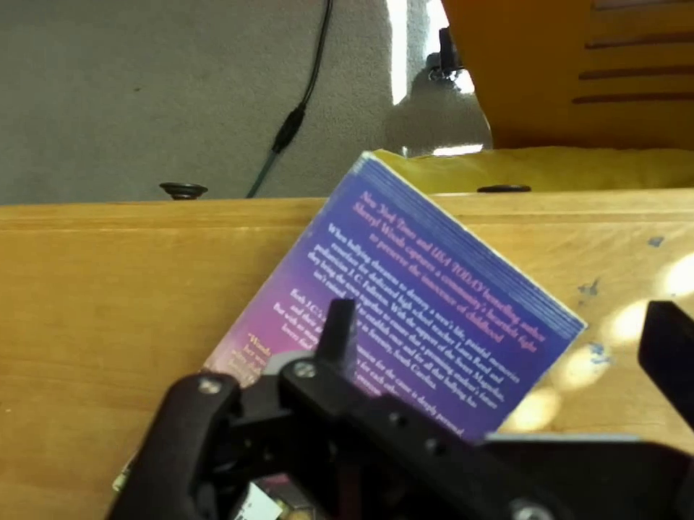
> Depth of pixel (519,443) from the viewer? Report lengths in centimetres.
9.2 centimetres
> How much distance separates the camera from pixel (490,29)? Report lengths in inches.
13.4 inches
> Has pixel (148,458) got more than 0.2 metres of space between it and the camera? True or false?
false
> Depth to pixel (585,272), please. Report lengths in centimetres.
20.7 centimetres
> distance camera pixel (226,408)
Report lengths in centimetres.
10.4 centimetres
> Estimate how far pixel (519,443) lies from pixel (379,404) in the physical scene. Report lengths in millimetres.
26 millimetres
